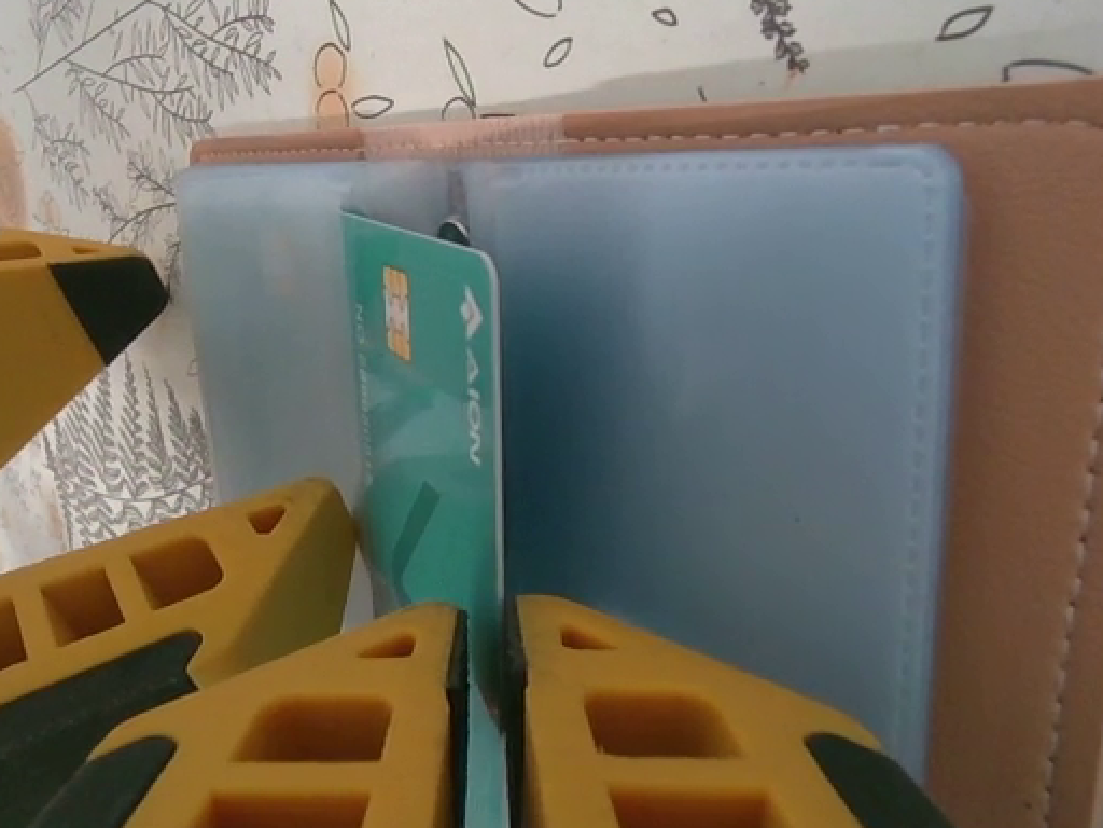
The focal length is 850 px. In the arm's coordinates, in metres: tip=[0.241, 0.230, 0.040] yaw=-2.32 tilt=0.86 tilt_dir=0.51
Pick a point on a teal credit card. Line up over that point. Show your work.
Teal credit card: at (436, 440)
Going straight down, the gripper lands at: (487, 642)
Offset right in the image ~ -0.011 m
Offset up in the image ~ 0.020 m
Image right, in the arm's axes = (cos(yaw), sin(yaw)) = (cos(-2.32), sin(-2.32)) = (-0.681, -0.732)
Image up, in the arm's axes = (-sin(yaw), cos(yaw)) = (0.732, -0.681)
Move = offset right * image right + offset up * image up = -0.011 * (-0.681, -0.732) + 0.020 * (0.732, -0.681) = (0.022, -0.006) m
Goal = tip + move = (0.241, 0.230) + (0.022, -0.006) = (0.263, 0.224) m
Distance to move = sqrt(0.022**2 + (-0.006)**2) = 0.023 m
Lined up to begin with (within 0.02 m)? 0.023 >= 0.02, so no
